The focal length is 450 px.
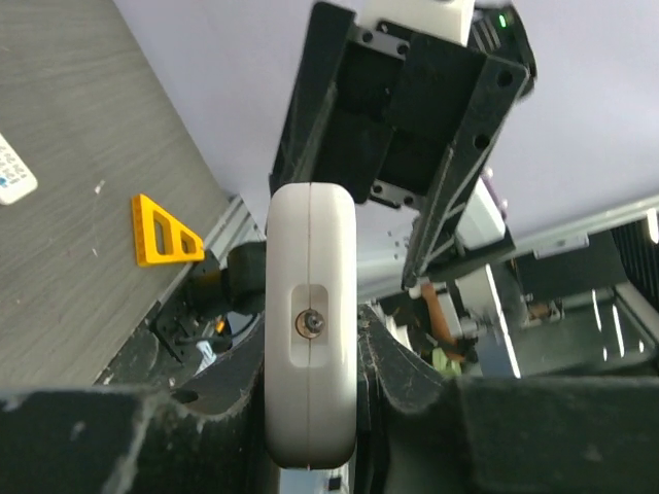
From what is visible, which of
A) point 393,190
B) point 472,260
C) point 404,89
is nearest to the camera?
point 404,89

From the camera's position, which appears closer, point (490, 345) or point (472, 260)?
point (472, 260)

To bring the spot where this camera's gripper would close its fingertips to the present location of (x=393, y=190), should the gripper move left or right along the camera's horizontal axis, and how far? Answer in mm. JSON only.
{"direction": "right", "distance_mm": 42}

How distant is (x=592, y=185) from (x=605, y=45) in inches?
9.45

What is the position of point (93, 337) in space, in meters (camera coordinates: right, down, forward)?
(-0.245, 0.094, 0.460)

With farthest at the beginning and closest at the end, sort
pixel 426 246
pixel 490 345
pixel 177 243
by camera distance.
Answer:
pixel 490 345, pixel 177 243, pixel 426 246

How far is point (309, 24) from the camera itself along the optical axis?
22.1cm

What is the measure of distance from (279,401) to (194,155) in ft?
2.487

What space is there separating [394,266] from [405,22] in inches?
15.03

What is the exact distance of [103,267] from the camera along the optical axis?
503mm

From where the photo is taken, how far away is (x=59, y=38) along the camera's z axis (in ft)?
1.828

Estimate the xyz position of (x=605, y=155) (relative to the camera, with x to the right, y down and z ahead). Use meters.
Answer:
(0.494, -0.163, 0.787)

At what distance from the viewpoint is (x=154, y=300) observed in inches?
22.22

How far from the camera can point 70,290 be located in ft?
1.482

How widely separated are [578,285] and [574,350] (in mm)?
4578

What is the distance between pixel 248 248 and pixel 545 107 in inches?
22.24

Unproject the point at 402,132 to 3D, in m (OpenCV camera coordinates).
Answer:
(0.041, -0.065, 0.253)

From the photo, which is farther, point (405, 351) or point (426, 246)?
point (426, 246)

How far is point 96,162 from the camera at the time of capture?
549 millimetres

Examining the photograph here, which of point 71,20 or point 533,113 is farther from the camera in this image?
point 533,113

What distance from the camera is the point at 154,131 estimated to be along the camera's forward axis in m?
0.691

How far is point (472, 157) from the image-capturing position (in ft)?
0.715

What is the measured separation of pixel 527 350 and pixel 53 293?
5378mm

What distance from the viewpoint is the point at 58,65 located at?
1.769ft

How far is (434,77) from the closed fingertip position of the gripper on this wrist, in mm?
148

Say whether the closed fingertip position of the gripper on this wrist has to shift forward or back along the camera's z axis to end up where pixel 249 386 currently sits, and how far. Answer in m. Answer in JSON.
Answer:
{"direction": "back", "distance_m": 0.063}

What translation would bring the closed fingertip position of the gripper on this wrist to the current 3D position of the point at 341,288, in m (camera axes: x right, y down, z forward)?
(0.005, -0.011, -0.065)
